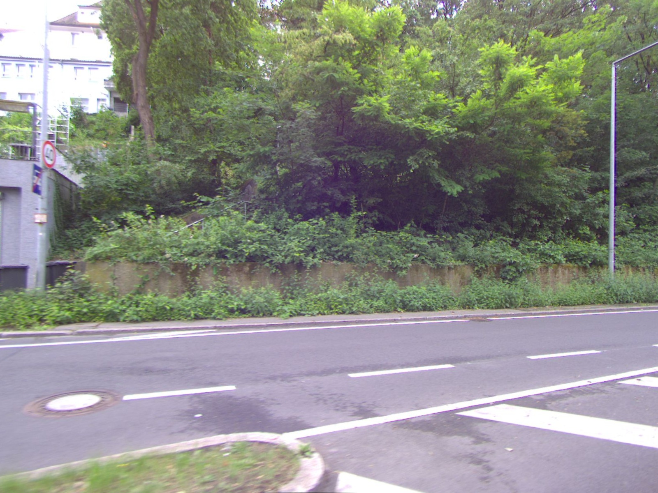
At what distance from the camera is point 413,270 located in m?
12.2

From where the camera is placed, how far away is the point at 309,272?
425 inches

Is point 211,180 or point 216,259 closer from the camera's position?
point 216,259

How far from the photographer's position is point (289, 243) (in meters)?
10.6

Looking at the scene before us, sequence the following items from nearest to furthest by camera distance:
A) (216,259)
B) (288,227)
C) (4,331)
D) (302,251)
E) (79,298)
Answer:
1. (4,331)
2. (79,298)
3. (216,259)
4. (302,251)
5. (288,227)

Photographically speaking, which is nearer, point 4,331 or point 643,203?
point 4,331

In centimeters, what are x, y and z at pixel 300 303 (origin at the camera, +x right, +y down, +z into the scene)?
(-71, 133, 983)

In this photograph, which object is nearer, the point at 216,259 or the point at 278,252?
the point at 216,259

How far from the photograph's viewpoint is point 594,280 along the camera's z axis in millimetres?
14518

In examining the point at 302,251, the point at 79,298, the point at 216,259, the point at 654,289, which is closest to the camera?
the point at 79,298

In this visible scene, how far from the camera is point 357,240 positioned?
11672 millimetres

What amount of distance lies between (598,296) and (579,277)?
0.94m

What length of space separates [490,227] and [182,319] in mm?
12524

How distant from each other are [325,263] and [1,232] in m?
9.28

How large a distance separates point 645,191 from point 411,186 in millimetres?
13583

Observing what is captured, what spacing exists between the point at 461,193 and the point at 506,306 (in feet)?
17.8

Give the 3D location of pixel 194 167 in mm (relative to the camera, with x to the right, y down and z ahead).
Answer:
(-5104, -2895, 15090)

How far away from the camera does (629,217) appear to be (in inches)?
763

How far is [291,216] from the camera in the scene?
13692 mm

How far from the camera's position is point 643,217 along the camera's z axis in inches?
776

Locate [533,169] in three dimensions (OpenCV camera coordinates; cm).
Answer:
(739, -269, 1508)

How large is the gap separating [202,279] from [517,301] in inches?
360

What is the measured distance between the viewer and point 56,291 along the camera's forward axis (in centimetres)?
825
